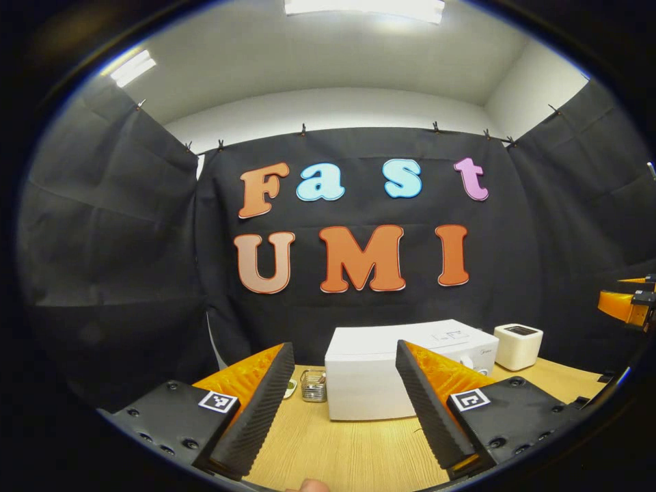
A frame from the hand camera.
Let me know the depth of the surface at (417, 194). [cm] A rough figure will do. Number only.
97

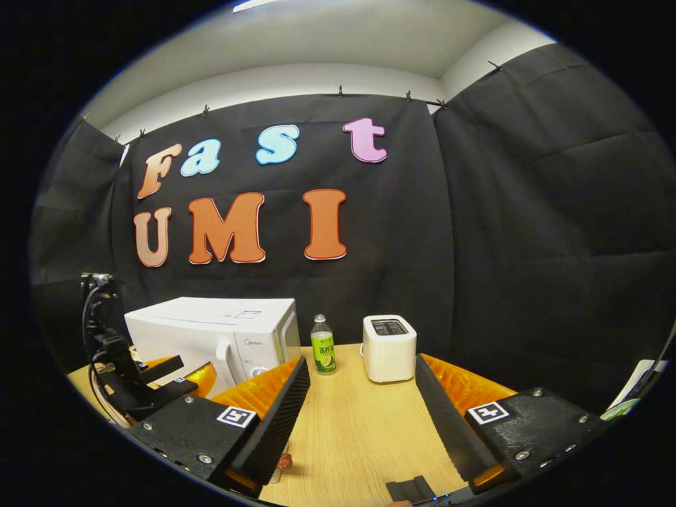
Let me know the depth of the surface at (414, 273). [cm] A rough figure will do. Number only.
88

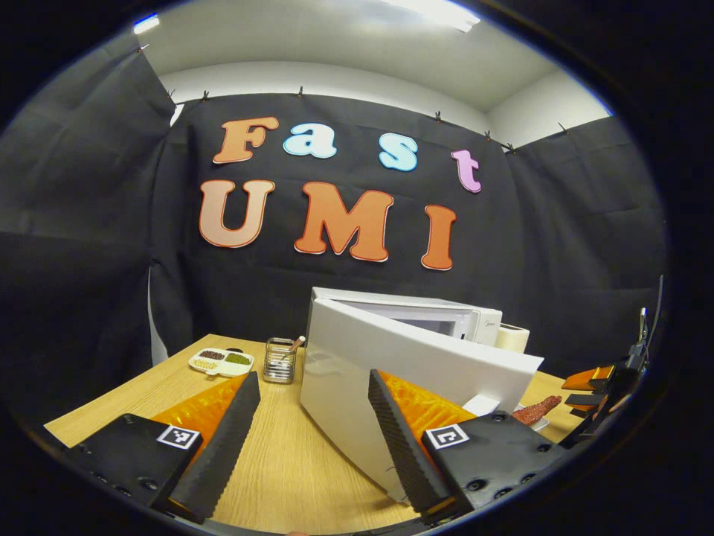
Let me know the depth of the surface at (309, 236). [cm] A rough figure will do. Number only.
89

